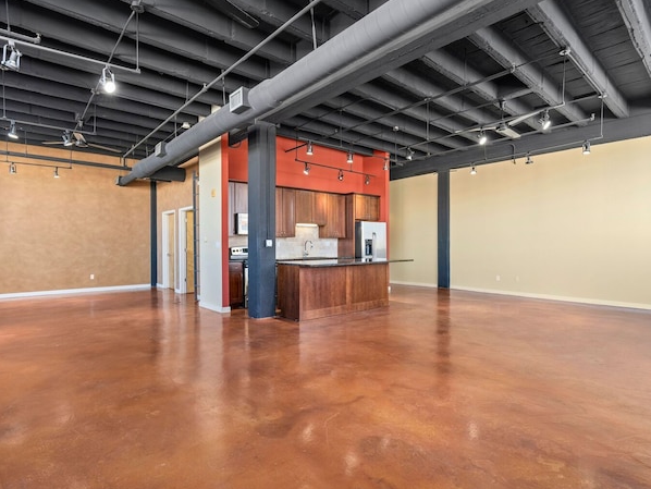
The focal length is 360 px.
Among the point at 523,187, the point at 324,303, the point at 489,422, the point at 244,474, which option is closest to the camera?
the point at 244,474

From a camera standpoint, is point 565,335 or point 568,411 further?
point 565,335

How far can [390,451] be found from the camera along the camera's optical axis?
2.21 m

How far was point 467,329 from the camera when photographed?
5.32 m

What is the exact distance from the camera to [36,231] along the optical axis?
28.4 feet

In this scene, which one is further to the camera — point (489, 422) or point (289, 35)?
point (289, 35)

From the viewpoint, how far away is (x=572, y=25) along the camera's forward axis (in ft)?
13.6

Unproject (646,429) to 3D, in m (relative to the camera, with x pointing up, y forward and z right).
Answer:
(-1.30, 2.46, 2.25)

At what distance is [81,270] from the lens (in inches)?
366

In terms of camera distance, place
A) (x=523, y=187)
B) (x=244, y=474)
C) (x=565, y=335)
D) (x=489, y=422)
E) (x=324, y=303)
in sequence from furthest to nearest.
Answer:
(x=523, y=187) → (x=324, y=303) → (x=565, y=335) → (x=489, y=422) → (x=244, y=474)

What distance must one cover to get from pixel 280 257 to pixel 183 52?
4986 mm

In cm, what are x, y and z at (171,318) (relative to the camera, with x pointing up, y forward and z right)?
(-129, 621, -269)

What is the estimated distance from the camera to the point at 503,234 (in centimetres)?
886

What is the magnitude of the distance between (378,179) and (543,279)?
183 inches

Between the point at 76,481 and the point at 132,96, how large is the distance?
17.4ft

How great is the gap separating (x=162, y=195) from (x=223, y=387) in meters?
8.25

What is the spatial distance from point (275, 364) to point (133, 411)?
56.4 inches

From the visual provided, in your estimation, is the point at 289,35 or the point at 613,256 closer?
the point at 289,35

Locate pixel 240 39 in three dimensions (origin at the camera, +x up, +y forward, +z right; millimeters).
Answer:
(2273, 3982, -948)

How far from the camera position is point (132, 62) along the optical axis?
14.7 ft

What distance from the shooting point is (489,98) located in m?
5.81

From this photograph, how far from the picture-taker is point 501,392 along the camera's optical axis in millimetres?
3077

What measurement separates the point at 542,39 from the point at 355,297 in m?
4.76
